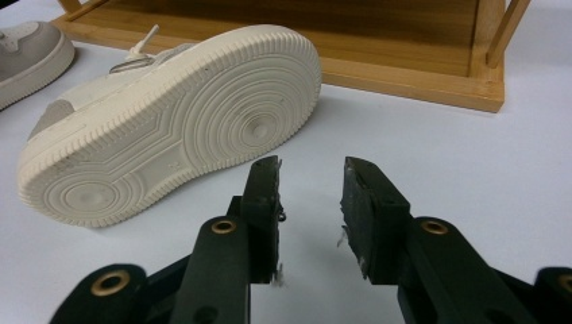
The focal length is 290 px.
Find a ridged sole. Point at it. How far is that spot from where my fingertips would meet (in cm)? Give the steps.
Where the fingertips would meet: at (308, 178), depth: about 11.2 cm
Ridged sole: at (176, 122), depth: about 13.9 cm
Ahead = object depth - fingertip depth = 13.9 - 11.2 = 2.7 cm
Right of the fingertips: about -6.1 cm
Down from the fingertips: about -2.5 cm
Straight-line distance = sqrt(ahead^2 + right^2 + down^2) = sqrt(2.7^2 + (-6.1)^2 + (-2.5)^2) = 7.1 cm
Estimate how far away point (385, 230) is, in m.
0.072
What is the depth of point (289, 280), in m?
0.136
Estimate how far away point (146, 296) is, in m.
0.059
